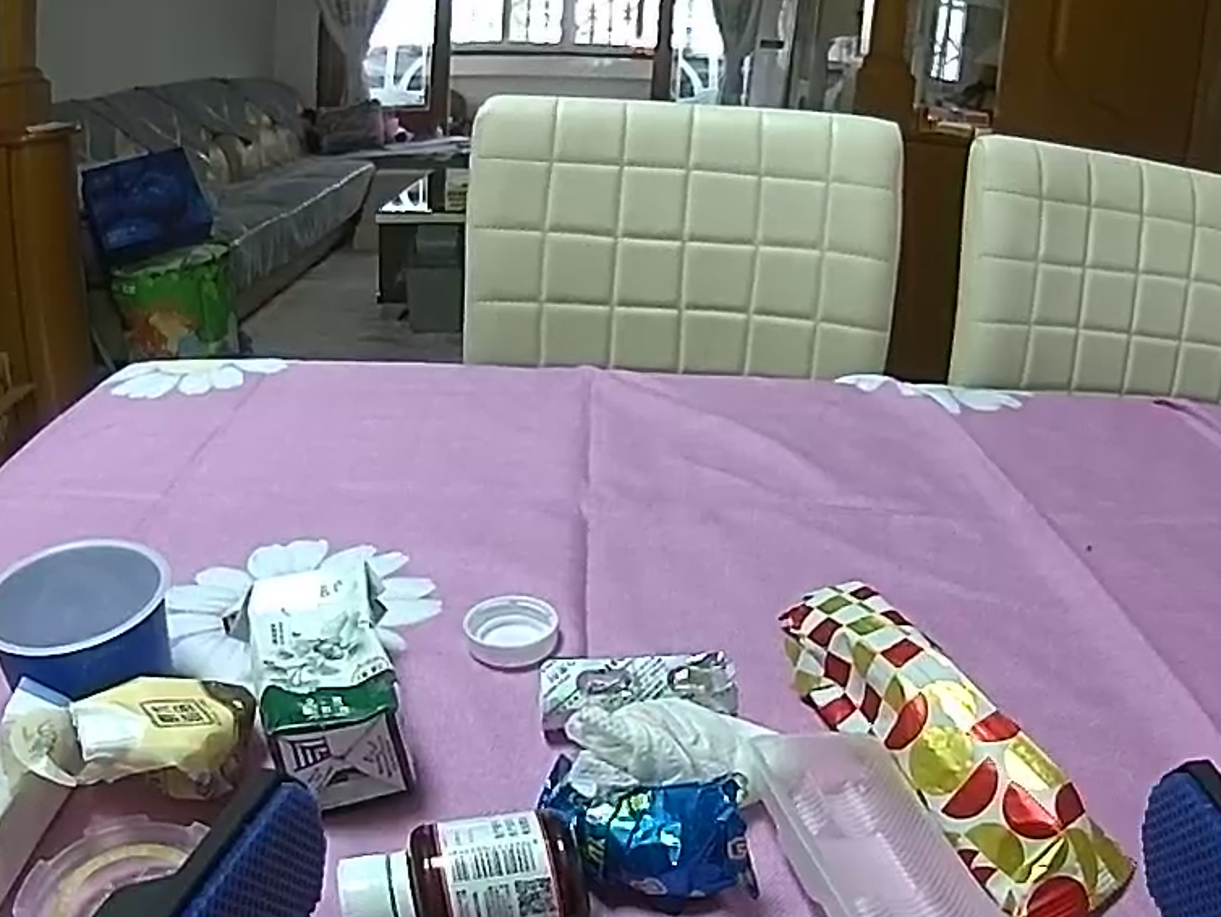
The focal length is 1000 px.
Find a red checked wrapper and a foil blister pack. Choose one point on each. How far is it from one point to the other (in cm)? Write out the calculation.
Red checked wrapper: at (944, 747), depth ~ 34.1 cm
Foil blister pack: at (637, 684), depth ~ 37.0 cm
Difference across the image ~ 11.2 cm
Depth difference = 37.0 - 34.1 = 2.9 cm
Total distance = sqrt(difference across the image**2 + depth difference**2) = sqrt(11.2**2 + 2.9**2) = 11.6 cm
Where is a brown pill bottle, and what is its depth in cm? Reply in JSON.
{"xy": [476, 895], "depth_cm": 25.0}
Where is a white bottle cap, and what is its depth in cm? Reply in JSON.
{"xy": [507, 627], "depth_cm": 43.1}
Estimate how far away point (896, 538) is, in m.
0.55
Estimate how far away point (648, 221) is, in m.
0.89
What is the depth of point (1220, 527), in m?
0.60
